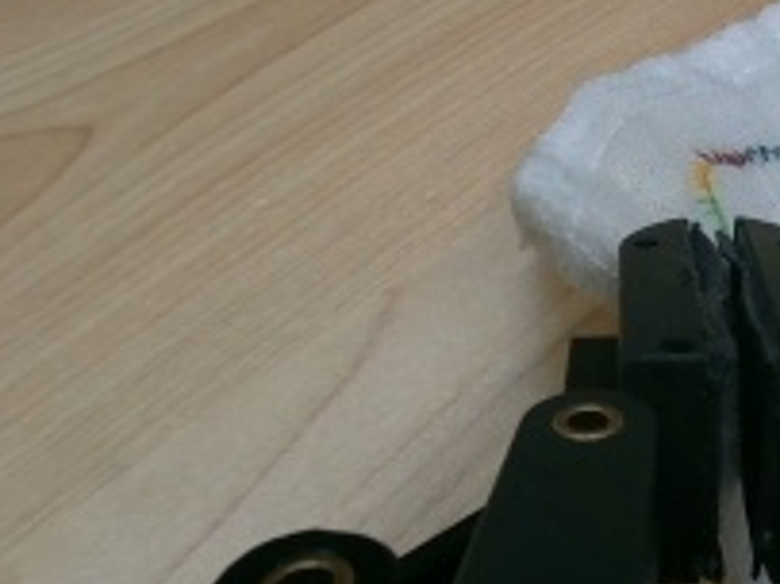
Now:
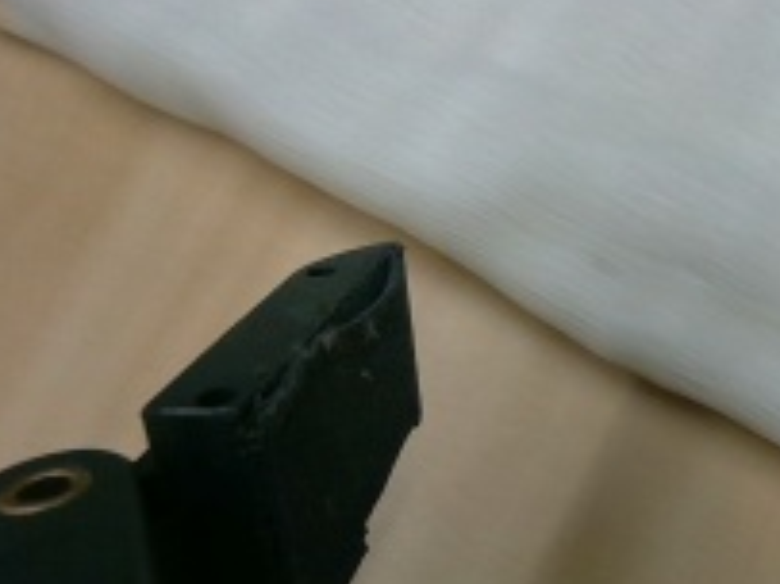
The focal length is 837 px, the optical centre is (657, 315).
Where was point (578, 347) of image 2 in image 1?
out of view
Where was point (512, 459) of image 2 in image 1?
out of view
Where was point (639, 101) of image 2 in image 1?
out of view
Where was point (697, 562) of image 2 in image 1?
out of view
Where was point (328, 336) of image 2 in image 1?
on the gripper
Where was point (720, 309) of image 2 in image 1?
out of view
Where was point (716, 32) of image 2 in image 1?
out of view
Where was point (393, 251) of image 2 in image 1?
on the gripper
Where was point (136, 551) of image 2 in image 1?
on the gripper
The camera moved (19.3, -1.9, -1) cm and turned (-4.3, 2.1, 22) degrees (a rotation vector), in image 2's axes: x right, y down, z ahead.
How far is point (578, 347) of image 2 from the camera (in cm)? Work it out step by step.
Match in image 1: out of view, so can't triangulate
Depth by eye ≈ 14.0 cm
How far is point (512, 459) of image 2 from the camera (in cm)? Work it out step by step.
Match in image 1: out of view, so can't triangulate
Depth by eye ≈ 13.2 cm
